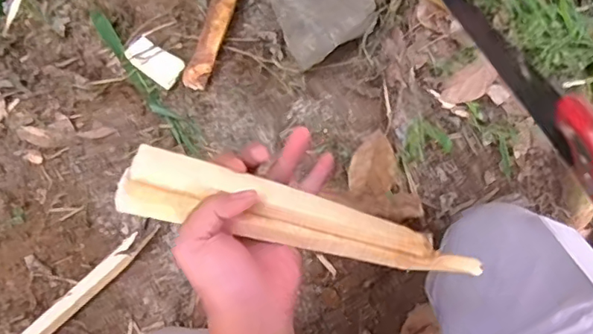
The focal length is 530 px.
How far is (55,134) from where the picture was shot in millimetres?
751

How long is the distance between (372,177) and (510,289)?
0.230m

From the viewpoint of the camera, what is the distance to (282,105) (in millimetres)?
716

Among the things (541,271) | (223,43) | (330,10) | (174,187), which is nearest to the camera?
(174,187)

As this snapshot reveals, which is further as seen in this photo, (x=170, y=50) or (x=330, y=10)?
(x=170, y=50)

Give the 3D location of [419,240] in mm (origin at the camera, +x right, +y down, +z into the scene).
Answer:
(106, 62, 438)

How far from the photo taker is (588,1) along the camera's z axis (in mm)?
730

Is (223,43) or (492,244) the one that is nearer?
(492,244)

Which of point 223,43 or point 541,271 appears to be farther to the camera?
point 223,43

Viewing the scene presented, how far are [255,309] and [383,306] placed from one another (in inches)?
16.52

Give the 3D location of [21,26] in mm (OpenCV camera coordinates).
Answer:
(-362, -185, 806)

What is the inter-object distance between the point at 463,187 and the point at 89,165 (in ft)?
1.687

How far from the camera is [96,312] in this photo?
2.230 feet

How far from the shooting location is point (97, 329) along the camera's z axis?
0.674 m

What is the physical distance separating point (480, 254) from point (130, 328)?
0.437 m

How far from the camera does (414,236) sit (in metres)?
0.438

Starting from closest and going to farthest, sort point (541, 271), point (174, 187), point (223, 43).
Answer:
point (174, 187), point (541, 271), point (223, 43)

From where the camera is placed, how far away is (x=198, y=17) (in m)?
0.736

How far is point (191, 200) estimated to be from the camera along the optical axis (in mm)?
423

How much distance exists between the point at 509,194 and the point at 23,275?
0.666m

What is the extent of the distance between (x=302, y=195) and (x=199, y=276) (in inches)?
4.04

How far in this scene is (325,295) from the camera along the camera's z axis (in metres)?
0.725

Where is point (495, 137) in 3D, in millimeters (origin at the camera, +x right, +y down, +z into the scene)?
(290, -43, 747)
